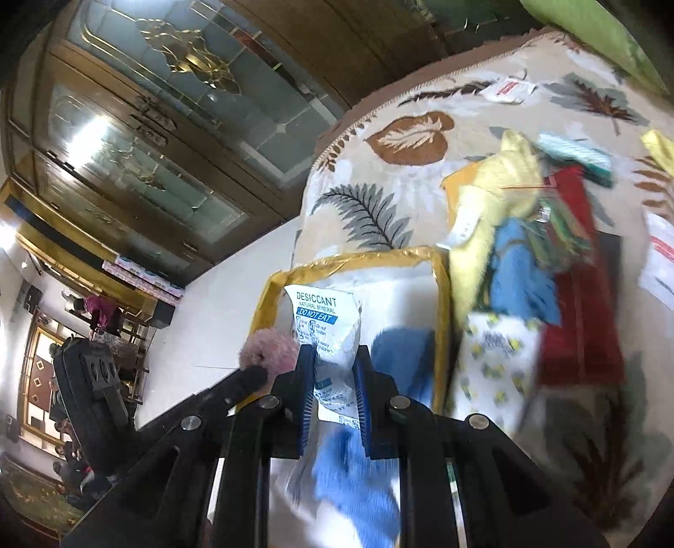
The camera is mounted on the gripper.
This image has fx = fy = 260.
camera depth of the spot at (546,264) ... 11.3 cm
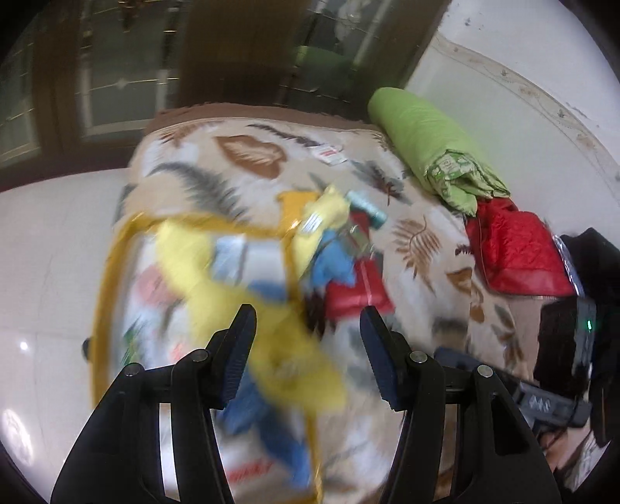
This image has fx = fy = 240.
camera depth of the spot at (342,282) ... 27.9 cm
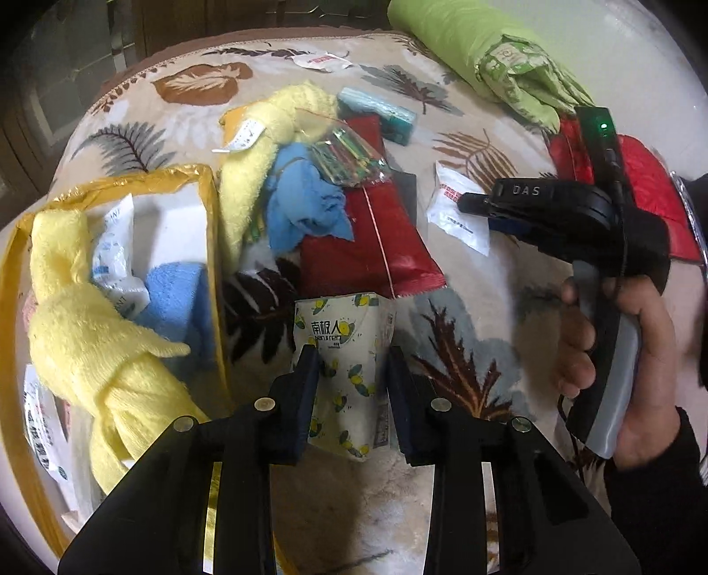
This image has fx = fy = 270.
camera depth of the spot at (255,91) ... 22.8 cm
